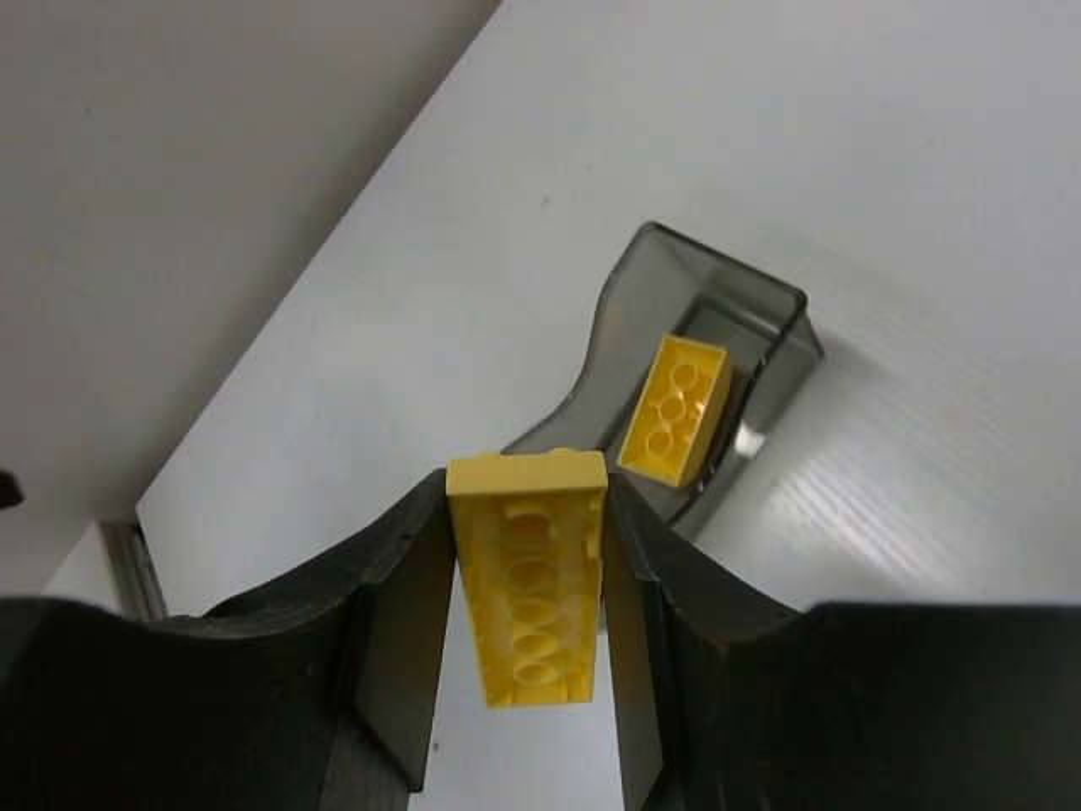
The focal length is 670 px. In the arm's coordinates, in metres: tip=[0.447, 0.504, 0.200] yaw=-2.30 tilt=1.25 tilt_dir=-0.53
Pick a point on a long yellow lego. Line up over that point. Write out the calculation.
Long yellow lego: pixel (527, 598)
Spot straight below the gripper: (529, 485)
Offset right in the image ~ -0.006 m
Offset up in the image ~ -0.024 m
Image right, in the arm's axes = (cos(yaw), sin(yaw)) = (cos(-2.30), sin(-2.30)) = (-0.666, -0.746)
Image up, in the arm's axes = (-sin(yaw), cos(yaw)) = (0.746, -0.666)
Move = offset right * image right + offset up * image up = -0.006 * (-0.666, -0.746) + (-0.024) * (0.746, -0.666) = (-0.014, 0.020) m
Target = tip + move = (0.447, 0.504) + (-0.014, 0.020) = (0.433, 0.524) m
Length of the move = sqrt((-0.014)**2 + 0.020**2) = 0.024 m
Lined up before the move (within 0.02 m)? 0.024 >= 0.02, so no
